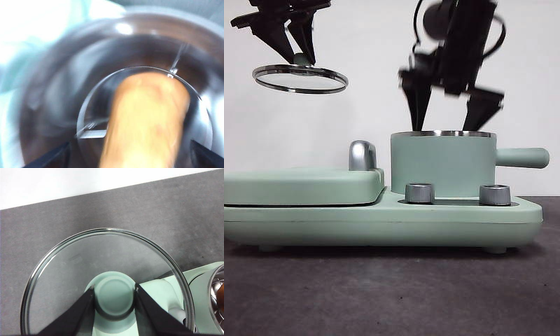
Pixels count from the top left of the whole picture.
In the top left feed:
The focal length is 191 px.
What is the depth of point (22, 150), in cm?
12.0
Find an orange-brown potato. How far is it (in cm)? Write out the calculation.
Pixel: (141, 136)
Edges: (106, 131), (179, 148)
Apparent size = sqrt((179 - 106)^2 + (148 - 131)^2) = 75 px
Physical size ≈ 4.5 cm
Distance from the camera = focal length * physical size / apparent size = 191 * 4.5 / 75 = 11.5 cm
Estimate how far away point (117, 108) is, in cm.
11.8
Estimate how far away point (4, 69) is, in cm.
13.0
